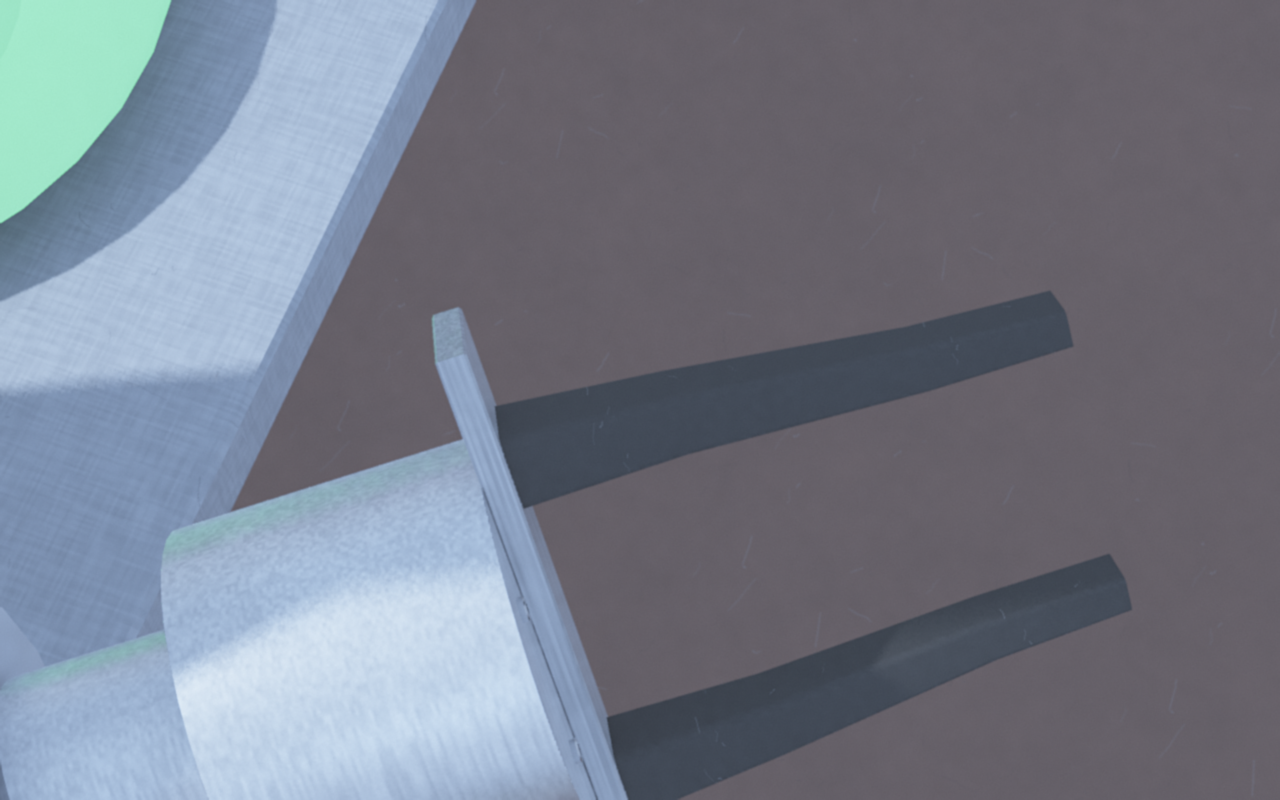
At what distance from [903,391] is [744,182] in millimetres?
1321

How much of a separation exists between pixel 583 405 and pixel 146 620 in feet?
0.722

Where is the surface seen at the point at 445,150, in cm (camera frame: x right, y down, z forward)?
(-15.2, -19.5, 174.9)

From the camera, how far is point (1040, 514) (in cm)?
162.0

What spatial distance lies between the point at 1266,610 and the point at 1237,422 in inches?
5.82

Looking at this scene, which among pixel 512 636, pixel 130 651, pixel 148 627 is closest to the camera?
pixel 512 636

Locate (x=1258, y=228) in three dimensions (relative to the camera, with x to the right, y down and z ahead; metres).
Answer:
(0.477, -0.132, 1.727)

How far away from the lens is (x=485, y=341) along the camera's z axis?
5.499ft

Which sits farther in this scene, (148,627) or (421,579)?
(148,627)

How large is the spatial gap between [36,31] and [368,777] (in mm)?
343

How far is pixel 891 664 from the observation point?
455 millimetres

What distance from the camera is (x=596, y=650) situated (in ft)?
5.152

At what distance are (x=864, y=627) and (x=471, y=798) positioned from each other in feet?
3.876

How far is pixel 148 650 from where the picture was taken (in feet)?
1.446

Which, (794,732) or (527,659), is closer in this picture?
(527,659)

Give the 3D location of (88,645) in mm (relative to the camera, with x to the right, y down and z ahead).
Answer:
(-147, 65, 595)

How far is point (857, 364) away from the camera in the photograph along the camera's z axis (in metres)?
0.426

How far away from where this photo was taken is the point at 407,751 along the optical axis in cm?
41.1

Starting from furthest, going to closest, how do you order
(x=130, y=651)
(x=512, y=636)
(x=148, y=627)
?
(x=148, y=627)
(x=130, y=651)
(x=512, y=636)

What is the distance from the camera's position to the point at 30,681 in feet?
1.455

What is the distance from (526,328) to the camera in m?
1.681
